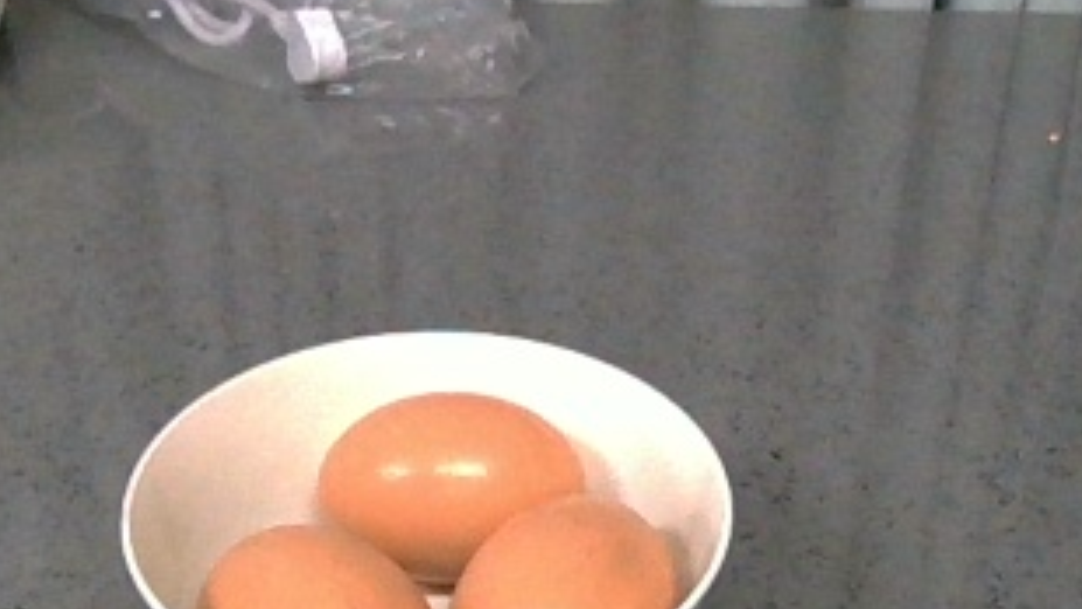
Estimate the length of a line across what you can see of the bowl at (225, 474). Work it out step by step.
Actual span: about 10.8 cm
Opposite edges: (134, 579), (712, 579)
Apparent span = 712 - 134 = 578 px
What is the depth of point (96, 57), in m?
0.643
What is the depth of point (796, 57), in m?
0.662
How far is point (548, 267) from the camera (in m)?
0.466
